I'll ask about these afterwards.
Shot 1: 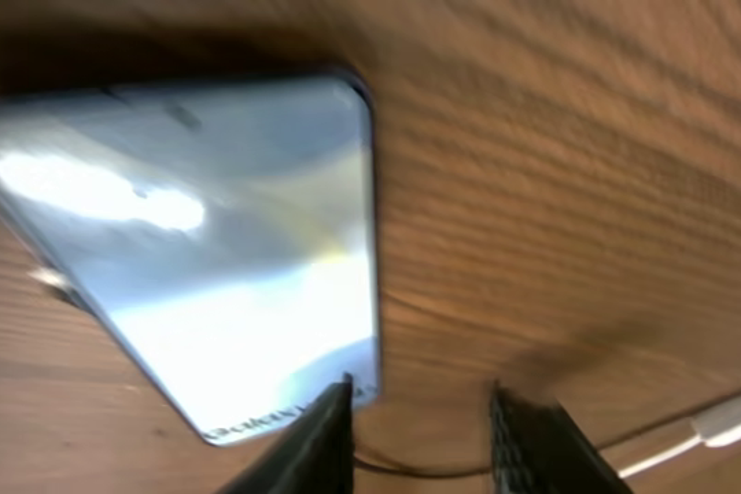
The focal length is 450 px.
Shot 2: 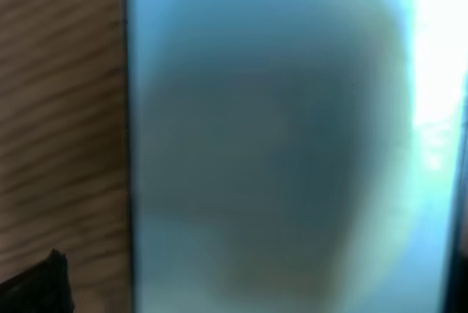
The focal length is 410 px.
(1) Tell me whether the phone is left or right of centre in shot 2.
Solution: Right.
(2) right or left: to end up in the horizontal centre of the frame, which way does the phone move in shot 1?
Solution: Right.
